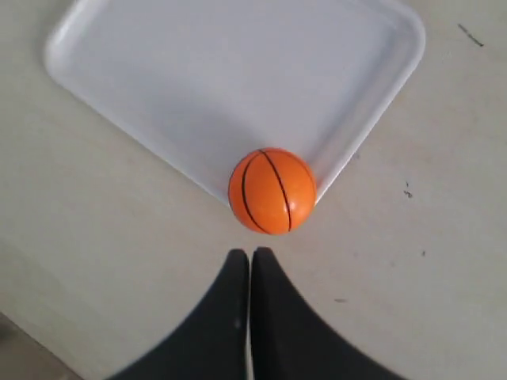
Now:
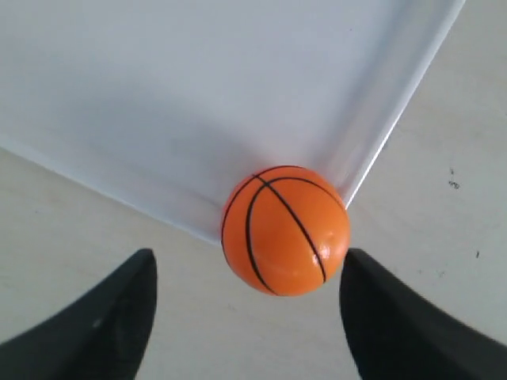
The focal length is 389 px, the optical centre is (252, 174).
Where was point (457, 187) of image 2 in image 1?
[410, 196]
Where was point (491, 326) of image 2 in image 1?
[432, 317]
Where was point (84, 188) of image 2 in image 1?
[151, 155]
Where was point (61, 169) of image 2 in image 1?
[140, 139]
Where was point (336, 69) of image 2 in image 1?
[330, 100]
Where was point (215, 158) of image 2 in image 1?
[240, 148]
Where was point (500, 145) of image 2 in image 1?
[446, 171]
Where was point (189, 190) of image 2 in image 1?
[218, 167]
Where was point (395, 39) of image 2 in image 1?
[373, 86]
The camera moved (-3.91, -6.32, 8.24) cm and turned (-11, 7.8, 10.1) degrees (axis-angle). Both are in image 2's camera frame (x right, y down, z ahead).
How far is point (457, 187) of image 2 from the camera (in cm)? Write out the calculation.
Same point in image 1: (410, 196)
Lens distortion: small
With the camera's turn undone = (410, 196) rotated by (11, -7.8, -10.1) degrees = (348, 99)
Parallax in x = 348 - 457 = -109 px
Pixels from centre = 348 - 252 = 96 px
Depth = (focal length * move right - pixels from centre * move ahead) / parallax = (389 * (-3.91) - 96 * 8.24) / (-109) = (-1520.99 - 791.04) / (-109) = -2312.03 / (-109) = 21.2 cm
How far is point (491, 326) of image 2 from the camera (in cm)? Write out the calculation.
Same point in image 1: (432, 317)
Lens distortion: small
With the camera's turn undone = (432, 317) rotated by (11, -7.8, -10.1) degrees = (379, 206)
Parallax in y = 206 - 326 = -120 px
Pixels from centre = 206 - 174 = 32 px
Depth = (focal length * move down - pixels from centre * move ahead) / parallax = (389 * (-6.32) - 32 * 8.24) / (-120) = (-2458.48 - 263.68) / (-120) = -2722.16 / (-120) = 22.7 cm
